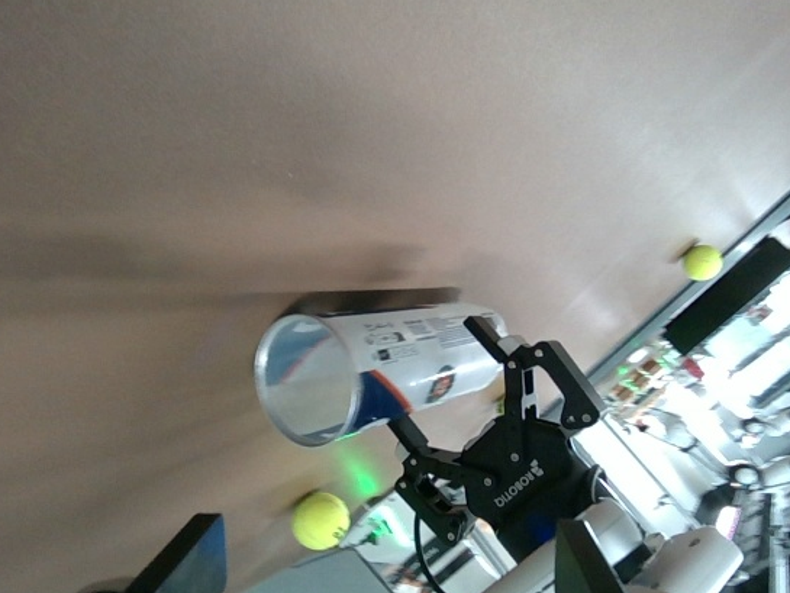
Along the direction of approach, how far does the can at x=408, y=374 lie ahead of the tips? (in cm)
About 17.7 centimeters.

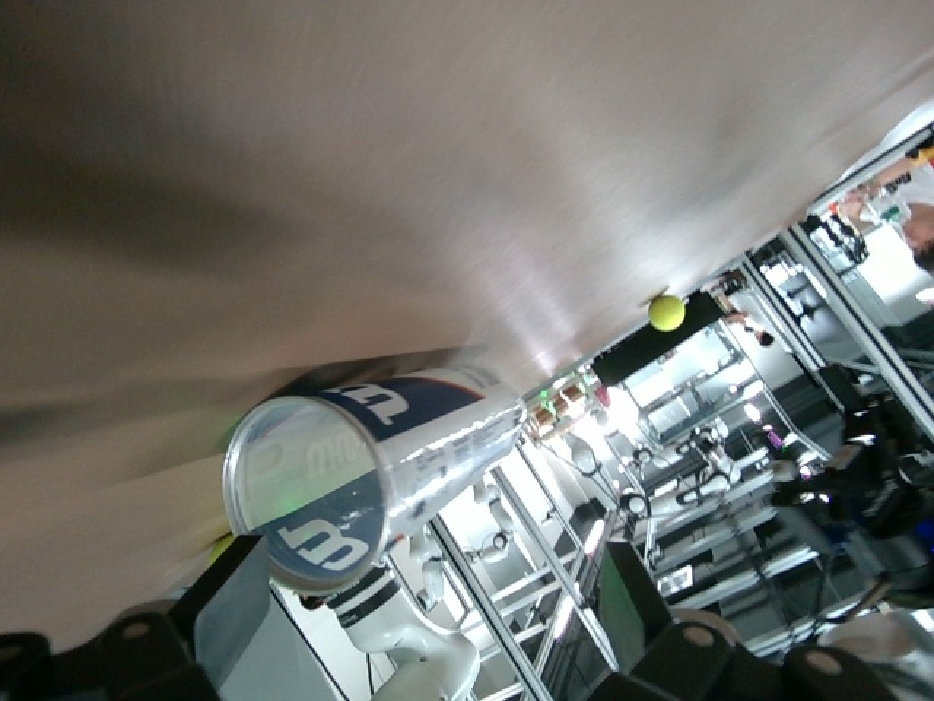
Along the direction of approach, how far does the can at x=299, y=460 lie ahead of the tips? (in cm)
About 6.1 centimeters.

